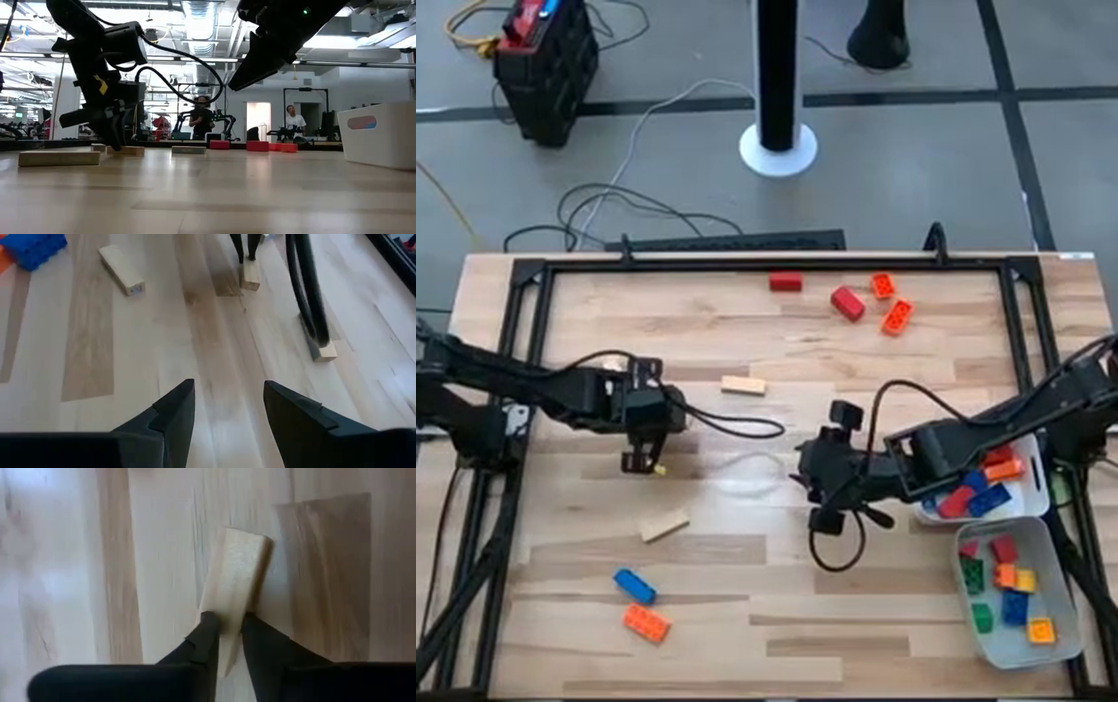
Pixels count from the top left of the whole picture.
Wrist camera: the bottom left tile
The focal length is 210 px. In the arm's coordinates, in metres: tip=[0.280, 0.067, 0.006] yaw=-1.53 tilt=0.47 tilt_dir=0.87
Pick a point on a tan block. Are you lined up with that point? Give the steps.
Tan block: at (234, 592)
Spot straight below the gripper: (229, 623)
Error right in the picture ≈ 0.005 m
Error up in the picture ≈ 0.017 m
Picture right, in the arm's axes = (cos(yaw), sin(yaw)) = (cos(-1.53), sin(-1.53)) = (0.041, -0.999)
Picture up, in the arm's axes = (-sin(yaw), cos(yaw)) = (0.999, 0.041)
Move = error right · picture right + error up · picture up = 0.005 · (0.041, -0.999) + 0.017 · (0.999, 0.041) = (0.017, -0.004) m
New position = tip + move = (0.280, 0.067) + (0.017, -0.004) = (0.297, 0.063) m
Length of the move = √(0.017² + (-0.004)²) = 0.017 m
Lined up (within 0.02 m)? 0.017 < 0.02, so yes
